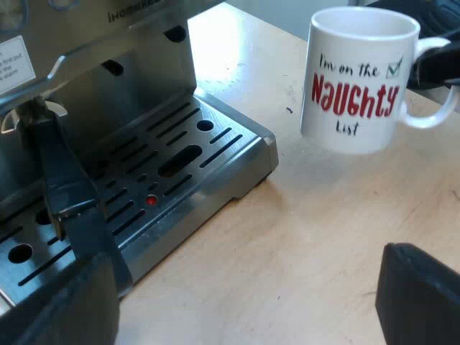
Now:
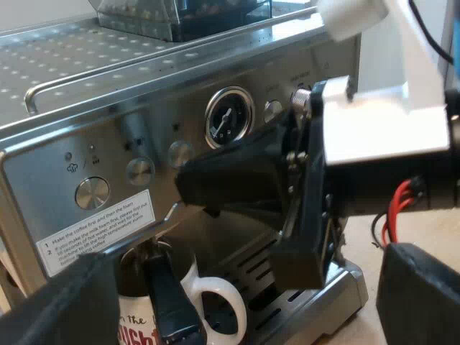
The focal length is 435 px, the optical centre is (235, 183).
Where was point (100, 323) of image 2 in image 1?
on the gripper
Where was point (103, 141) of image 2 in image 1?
out of view
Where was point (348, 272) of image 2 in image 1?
[262, 138]
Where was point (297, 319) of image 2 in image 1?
[208, 185]
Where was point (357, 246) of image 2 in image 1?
[271, 111]
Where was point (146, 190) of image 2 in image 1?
[19, 37]
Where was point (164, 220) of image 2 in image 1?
[48, 77]
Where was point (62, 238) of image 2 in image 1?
out of view
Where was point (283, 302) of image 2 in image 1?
[194, 169]
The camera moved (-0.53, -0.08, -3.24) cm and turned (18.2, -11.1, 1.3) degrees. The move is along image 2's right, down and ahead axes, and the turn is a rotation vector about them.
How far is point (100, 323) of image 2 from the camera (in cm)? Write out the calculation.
Match in image 1: it moves with the camera, so can't triangulate
Depth by eye ≈ 10.6 cm
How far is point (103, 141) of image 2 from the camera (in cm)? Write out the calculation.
Match in image 1: out of view, so can't triangulate
Depth by eye ≈ 23.6 cm
